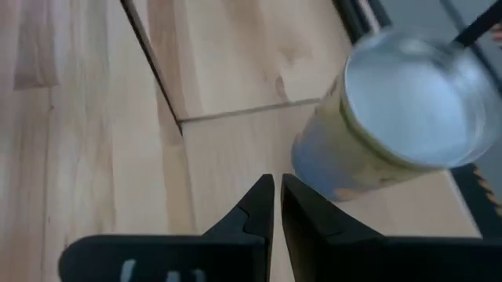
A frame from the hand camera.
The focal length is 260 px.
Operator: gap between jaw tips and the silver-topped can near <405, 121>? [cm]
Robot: around 5.9 cm
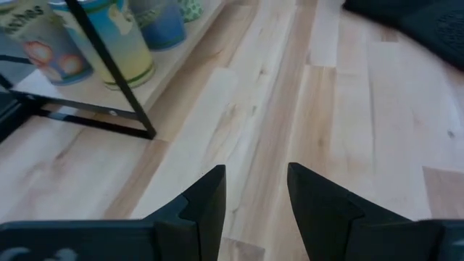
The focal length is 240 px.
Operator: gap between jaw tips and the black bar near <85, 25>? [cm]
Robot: around 17.0 cm
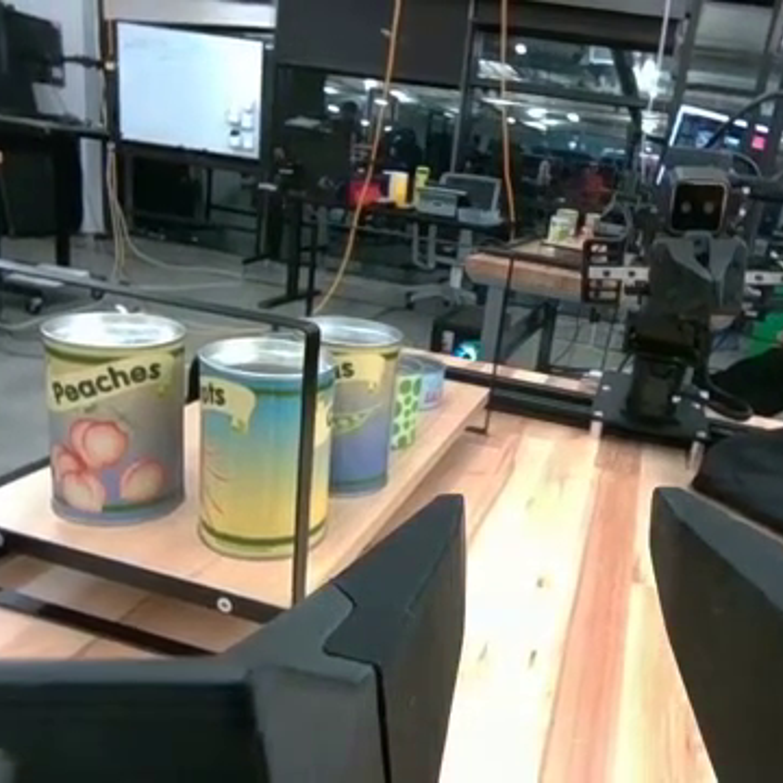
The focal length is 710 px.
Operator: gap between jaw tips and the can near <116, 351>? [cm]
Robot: around 30.7 cm
